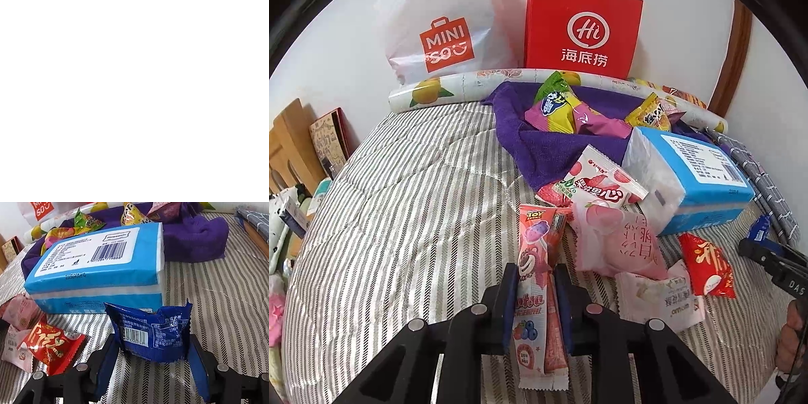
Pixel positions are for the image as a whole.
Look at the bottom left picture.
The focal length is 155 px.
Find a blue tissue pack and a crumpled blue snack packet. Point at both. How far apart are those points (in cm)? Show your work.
Blue tissue pack: at (99, 262), depth ≈ 12.2 cm
Crumpled blue snack packet: at (152, 335), depth ≈ 10.0 cm
Gap in the image plane ≈ 7.0 cm
Depth gap = 12.2 − 10.0 = 2.2 cm
Total distance = √(gap in the image plane² + depth gap²) = √(7.0² + 2.2²) = 7.3 cm
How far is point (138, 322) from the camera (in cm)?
9.9
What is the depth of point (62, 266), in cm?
12.9
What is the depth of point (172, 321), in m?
0.100
